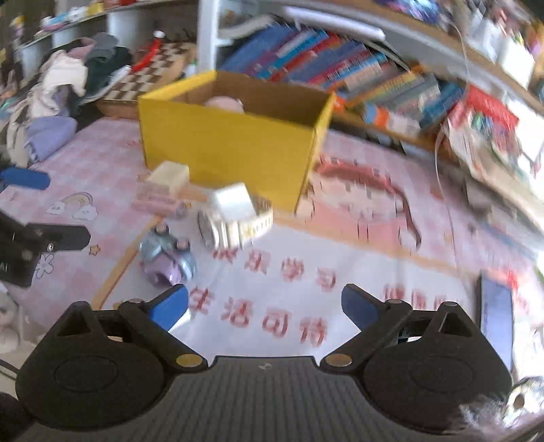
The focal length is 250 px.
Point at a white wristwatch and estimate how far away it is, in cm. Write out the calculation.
Position in the image: (220, 234)
Edges: (200, 233), (272, 216)
Size in pixels = sqrt((272 - 200)^2 + (233 - 216)^2) = 74 px
True size: about 7.7 cm
Depth = focal length * true size / size in pixels = 250 * 7.7 / 74 = 26.0 cm
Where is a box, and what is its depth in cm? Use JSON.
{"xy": [267, 148], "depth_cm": 26.8}
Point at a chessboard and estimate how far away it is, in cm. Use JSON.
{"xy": [135, 85], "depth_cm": 47.0}
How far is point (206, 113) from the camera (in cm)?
26.0
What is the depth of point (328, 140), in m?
0.501
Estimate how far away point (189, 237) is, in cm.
27.6
